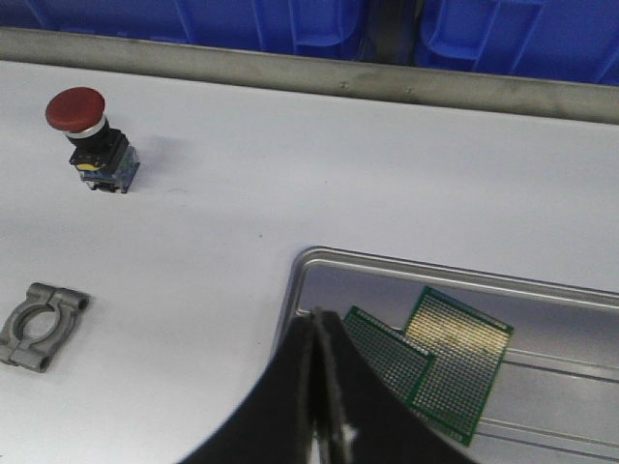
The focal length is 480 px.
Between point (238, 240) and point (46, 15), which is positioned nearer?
point (238, 240)

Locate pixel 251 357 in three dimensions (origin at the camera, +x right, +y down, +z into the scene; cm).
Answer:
(-3.4, 8.5, 30.0)

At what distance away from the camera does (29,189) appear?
377 mm

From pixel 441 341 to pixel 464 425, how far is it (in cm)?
4.9

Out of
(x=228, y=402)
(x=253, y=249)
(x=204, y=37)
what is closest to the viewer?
(x=228, y=402)

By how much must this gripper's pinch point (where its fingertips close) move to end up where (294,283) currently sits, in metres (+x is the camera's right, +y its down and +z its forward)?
(-0.011, 0.010, 0.203)

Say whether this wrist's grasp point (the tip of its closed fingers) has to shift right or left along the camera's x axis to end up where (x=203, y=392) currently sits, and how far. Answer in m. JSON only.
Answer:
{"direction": "left", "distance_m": 0.065}

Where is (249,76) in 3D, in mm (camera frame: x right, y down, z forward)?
(-51, -129, 426)

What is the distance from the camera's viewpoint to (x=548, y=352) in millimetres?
293

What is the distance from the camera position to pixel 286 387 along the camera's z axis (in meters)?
0.081

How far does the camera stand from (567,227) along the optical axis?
0.344 m

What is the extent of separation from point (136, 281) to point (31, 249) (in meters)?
0.086

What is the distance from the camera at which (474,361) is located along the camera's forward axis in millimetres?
291

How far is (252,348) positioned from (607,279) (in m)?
0.239

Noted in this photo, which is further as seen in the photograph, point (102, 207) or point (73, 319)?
point (102, 207)

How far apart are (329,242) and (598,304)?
0.178m

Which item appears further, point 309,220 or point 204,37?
point 204,37

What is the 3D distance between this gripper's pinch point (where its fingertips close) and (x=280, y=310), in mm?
200

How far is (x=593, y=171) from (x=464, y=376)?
0.656ft

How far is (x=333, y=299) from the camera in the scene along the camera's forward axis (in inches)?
12.46

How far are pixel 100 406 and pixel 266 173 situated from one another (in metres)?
0.198

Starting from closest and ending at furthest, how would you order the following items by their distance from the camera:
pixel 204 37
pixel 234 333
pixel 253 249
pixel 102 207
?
1. pixel 234 333
2. pixel 253 249
3. pixel 102 207
4. pixel 204 37

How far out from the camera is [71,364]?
300 mm

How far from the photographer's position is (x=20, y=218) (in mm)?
362

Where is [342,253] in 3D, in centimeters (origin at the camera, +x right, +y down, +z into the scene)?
(2.5, 2.3, 32.9)

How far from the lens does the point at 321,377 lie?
3.55 inches

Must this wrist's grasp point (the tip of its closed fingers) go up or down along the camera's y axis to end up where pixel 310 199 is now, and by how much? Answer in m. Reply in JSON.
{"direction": "up", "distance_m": 0.048}
